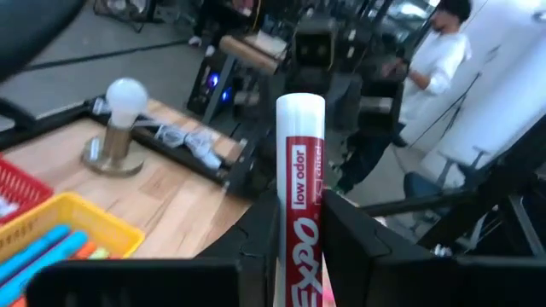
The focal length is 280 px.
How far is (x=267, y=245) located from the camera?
0.210 feet

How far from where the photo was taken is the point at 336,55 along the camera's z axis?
306mm

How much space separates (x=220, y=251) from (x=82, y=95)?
97.29 inches

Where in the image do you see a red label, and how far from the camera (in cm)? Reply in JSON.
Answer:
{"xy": [299, 184], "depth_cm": 8.7}

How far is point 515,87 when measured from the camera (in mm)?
2997

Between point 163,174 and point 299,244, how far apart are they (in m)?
0.477

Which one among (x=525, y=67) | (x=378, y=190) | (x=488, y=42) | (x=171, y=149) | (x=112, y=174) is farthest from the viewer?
(x=488, y=42)

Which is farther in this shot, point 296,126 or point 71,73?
point 71,73

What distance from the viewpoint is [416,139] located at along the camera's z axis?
447.8 centimetres

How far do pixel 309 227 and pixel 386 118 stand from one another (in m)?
0.235

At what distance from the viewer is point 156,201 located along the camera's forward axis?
453 millimetres

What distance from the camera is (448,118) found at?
4215 millimetres

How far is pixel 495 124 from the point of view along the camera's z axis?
9.881 ft

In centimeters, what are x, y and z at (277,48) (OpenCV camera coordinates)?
(2.1, -78.1, 199.4)

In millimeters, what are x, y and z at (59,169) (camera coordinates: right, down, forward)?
(-331, 20, 420)

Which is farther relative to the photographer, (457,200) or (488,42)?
(488,42)

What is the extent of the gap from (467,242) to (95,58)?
3342 mm

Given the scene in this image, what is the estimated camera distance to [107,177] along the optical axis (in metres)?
0.449
